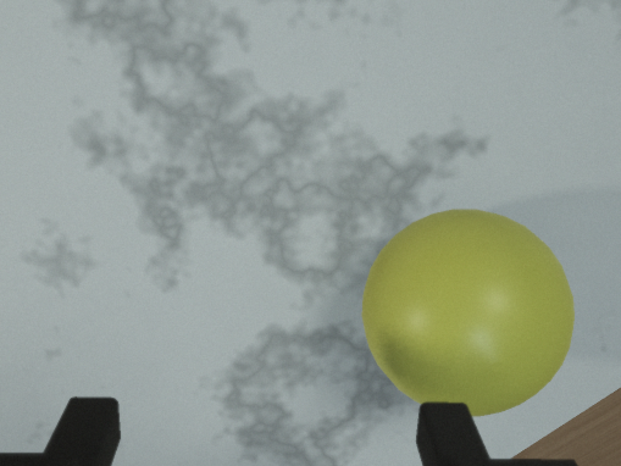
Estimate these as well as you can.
depth to the point at column 614, row 327: 23.0 cm
the ball at column 469, row 311 depth estimate: 16.4 cm
the point at column 114, row 212 → the ball at column 469, row 311 length: 10.8 cm
the point at column 228, row 356 z-depth: 22.5 cm
the point at column 234, row 255 depth estimate: 21.2 cm
nearer to lens (the point at column 430, row 237 / the point at column 581, row 297): the point at column 430, row 237
the point at column 244, row 278 depth from viewpoint: 21.5 cm
the point at column 114, row 212 depth value: 20.4 cm
